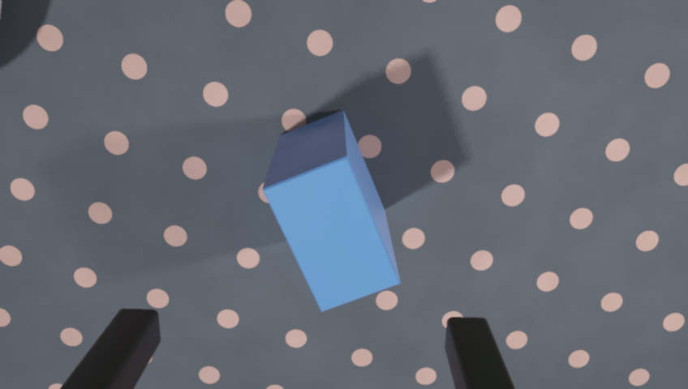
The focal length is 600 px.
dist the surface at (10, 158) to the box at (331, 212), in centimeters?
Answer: 21.2
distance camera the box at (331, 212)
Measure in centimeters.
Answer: 26.9
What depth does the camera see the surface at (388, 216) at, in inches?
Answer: 14.7
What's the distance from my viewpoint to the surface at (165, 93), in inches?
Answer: 13.5
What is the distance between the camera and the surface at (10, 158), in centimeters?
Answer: 35.5
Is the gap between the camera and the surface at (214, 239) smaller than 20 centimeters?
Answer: no
